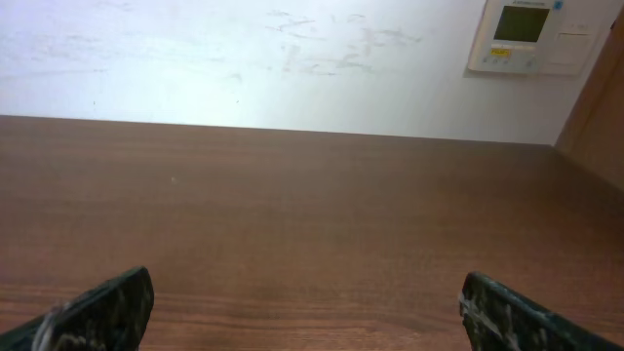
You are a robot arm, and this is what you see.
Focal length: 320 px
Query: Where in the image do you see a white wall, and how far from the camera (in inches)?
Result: x=245, y=58, 21.8 in
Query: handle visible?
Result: Nope
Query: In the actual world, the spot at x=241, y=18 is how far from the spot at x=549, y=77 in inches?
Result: Somewhere around 22.6 in.
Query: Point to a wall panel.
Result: x=531, y=34
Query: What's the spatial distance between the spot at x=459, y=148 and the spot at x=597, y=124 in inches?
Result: roughly 9.6 in
